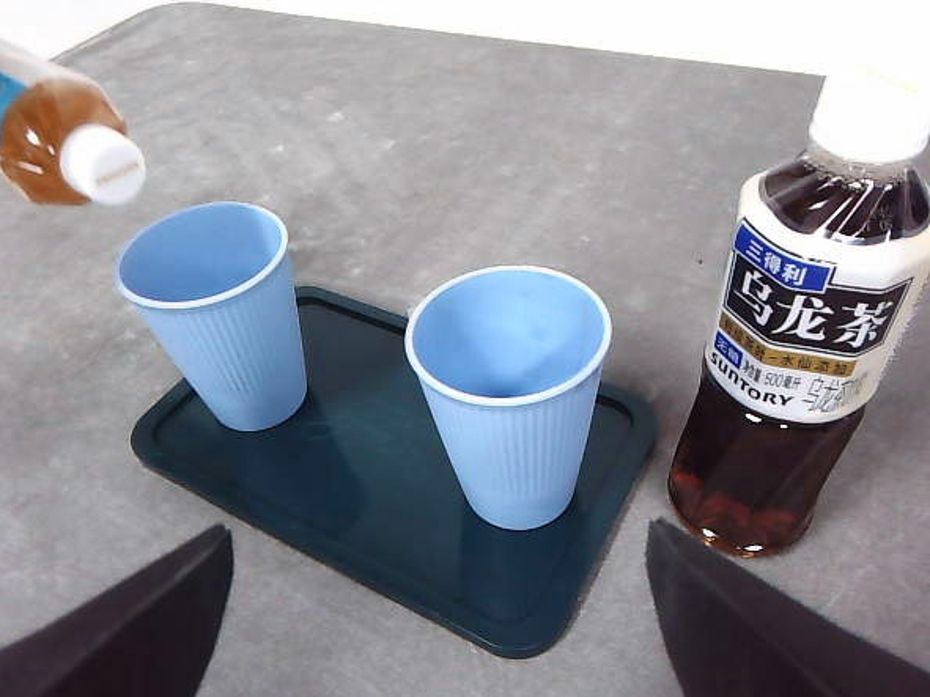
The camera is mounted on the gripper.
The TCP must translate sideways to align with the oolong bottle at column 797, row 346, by 5 in right.
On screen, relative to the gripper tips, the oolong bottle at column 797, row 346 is higher.
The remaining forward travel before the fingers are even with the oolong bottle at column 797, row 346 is 5 in.
